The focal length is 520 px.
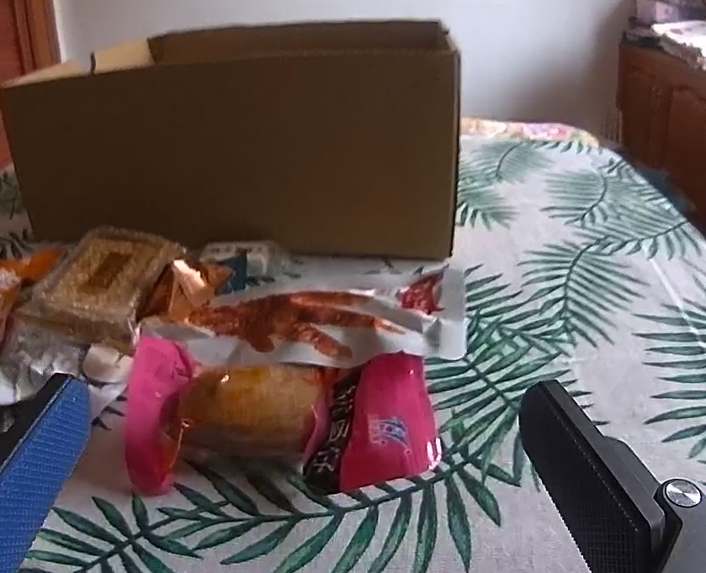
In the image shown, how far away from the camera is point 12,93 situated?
255 mm

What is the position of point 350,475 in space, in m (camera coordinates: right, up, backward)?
(0.000, -0.059, -0.155)

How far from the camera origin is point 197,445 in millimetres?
162

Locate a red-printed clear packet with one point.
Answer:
(320, 320)

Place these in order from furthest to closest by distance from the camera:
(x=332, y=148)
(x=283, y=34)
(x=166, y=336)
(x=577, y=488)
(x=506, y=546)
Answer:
(x=283, y=34) → (x=332, y=148) → (x=166, y=336) → (x=506, y=546) → (x=577, y=488)

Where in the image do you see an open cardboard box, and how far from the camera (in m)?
[236, 152], 0.267 m

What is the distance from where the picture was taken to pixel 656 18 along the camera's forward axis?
1517 millimetres

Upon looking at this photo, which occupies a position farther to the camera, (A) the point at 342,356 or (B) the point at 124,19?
(B) the point at 124,19

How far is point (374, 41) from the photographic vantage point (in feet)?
1.370

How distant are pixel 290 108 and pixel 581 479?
220 millimetres

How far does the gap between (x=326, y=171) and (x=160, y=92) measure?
101 mm

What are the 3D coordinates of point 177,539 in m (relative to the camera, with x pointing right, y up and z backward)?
(-0.053, -0.082, -0.145)

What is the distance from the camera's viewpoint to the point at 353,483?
0.508ft

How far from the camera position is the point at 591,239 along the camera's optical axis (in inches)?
11.97

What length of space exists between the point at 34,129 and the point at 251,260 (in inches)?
6.54

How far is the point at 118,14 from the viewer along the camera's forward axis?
171.3 centimetres

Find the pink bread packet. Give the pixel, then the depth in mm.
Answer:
[278,413], 163 mm

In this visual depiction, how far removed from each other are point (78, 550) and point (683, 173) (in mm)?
1868

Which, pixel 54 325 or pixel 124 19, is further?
pixel 124 19

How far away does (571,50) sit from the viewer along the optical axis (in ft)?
6.078
